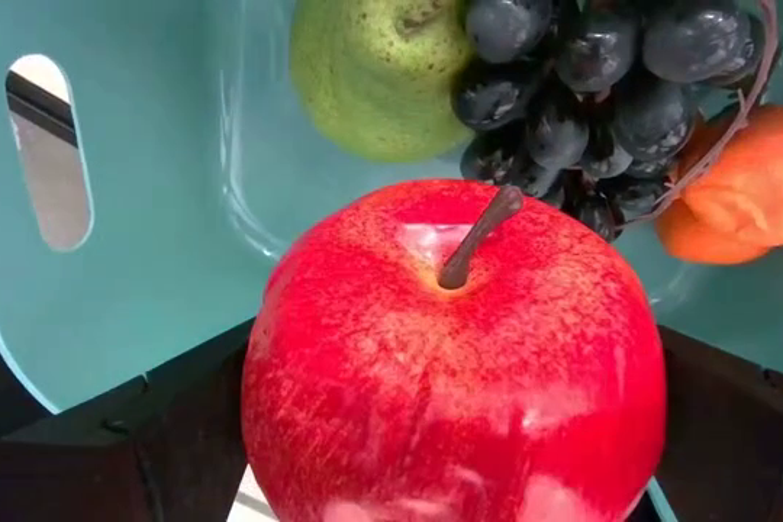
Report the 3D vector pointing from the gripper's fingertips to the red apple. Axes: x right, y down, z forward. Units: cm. [-0.4, 0.2, -4.3]
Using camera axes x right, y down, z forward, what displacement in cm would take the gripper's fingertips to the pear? [-1.6, -7.0, 0.9]
